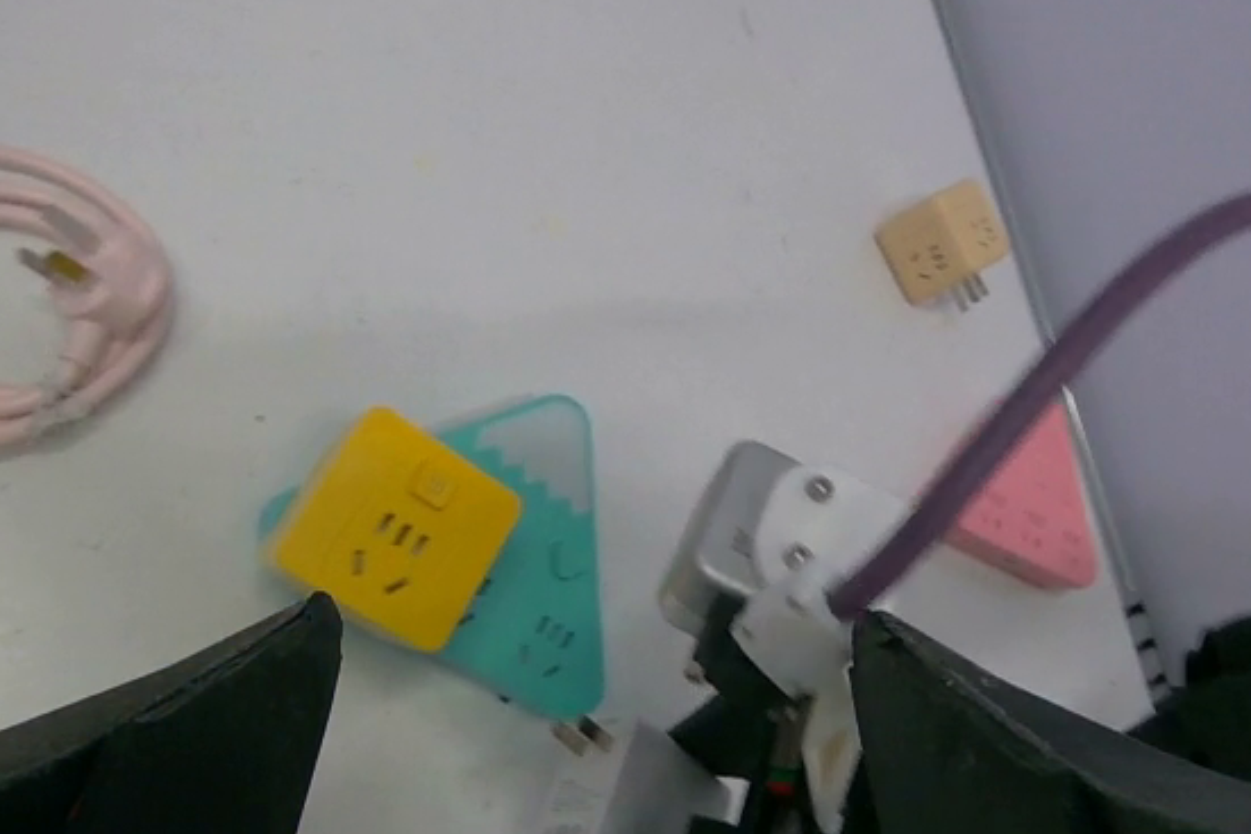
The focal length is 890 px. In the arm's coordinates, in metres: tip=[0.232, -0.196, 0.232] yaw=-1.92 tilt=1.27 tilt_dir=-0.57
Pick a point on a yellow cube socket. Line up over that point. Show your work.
Yellow cube socket: at (396, 526)
Spot straight below the gripper: (262, 721)
Gap right in the picture ≈ 0.011 m
Gap up in the picture ≈ 0.054 m
Picture right, in the arm's axes = (cos(yaw), sin(yaw)) = (cos(-1.92), sin(-1.92)) = (-0.342, -0.940)
Picture up, in the arm's axes = (-sin(yaw), cos(yaw)) = (0.940, -0.342)
Move = gap right * picture right + gap up * picture up = 0.011 * (-0.342, -0.940) + 0.054 * (0.940, -0.342) = (0.047, -0.029) m
Goal = tip + move = (0.232, -0.196) + (0.047, -0.029) = (0.279, -0.225) m
Distance to move = sqrt(0.047^2 + (-0.029)^2) = 0.055 m
Lined up to begin with (within 0.02 m)? 0.055 >= 0.02, so no
